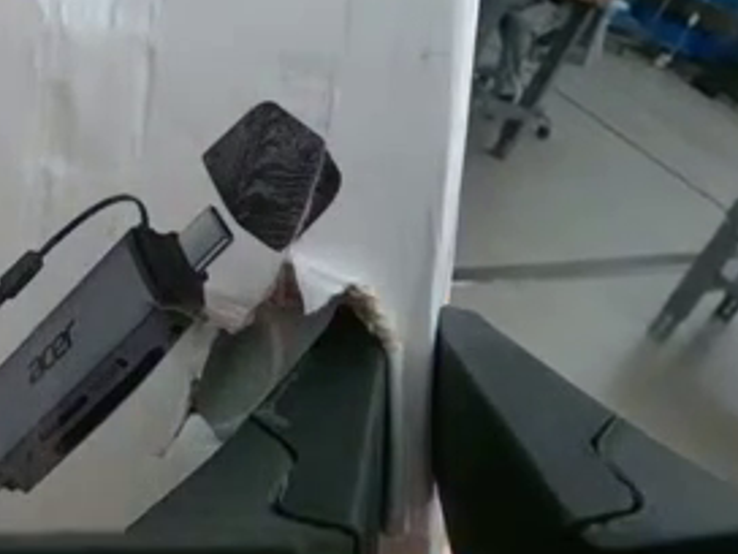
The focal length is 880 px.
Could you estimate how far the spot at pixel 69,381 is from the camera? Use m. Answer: 0.101
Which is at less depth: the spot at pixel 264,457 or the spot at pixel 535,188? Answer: spot at pixel 264,457
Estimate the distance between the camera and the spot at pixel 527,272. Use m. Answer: 2.867
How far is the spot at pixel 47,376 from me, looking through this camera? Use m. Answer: 0.101
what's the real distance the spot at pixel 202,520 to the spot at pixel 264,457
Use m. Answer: 0.010
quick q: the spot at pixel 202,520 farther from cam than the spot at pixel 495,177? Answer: No.
